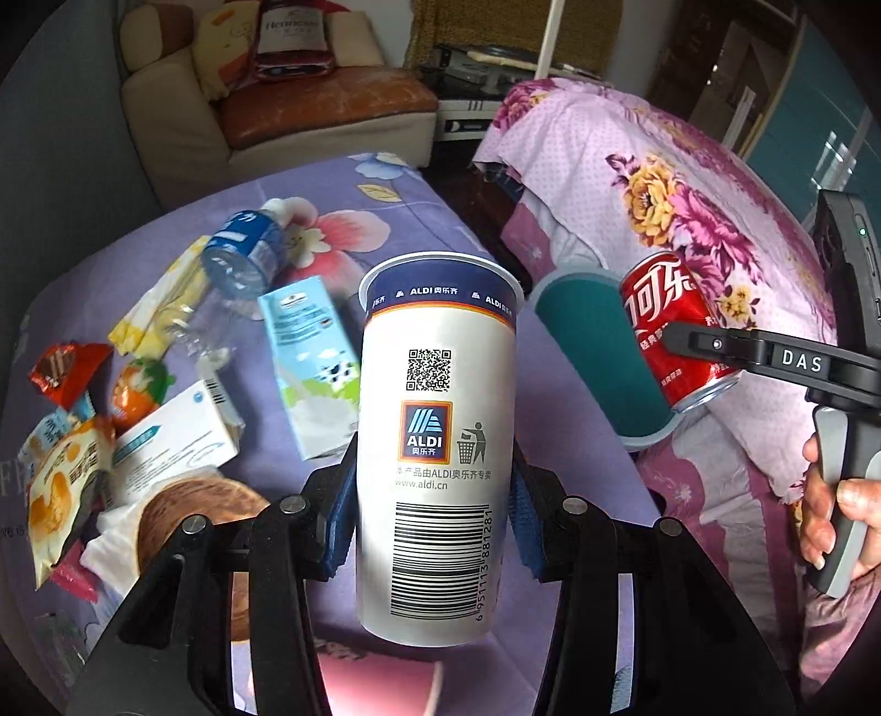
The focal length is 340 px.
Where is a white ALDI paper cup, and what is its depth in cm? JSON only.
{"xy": [435, 441], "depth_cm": 8.4}
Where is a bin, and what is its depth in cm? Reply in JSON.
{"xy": [595, 353], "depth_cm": 49.5}
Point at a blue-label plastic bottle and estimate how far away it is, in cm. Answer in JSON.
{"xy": [243, 259], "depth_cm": 20.8}
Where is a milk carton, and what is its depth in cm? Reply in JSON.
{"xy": [314, 364], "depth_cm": 19.4}
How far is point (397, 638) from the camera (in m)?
0.07
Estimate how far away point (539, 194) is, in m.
0.54
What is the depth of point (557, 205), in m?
0.53
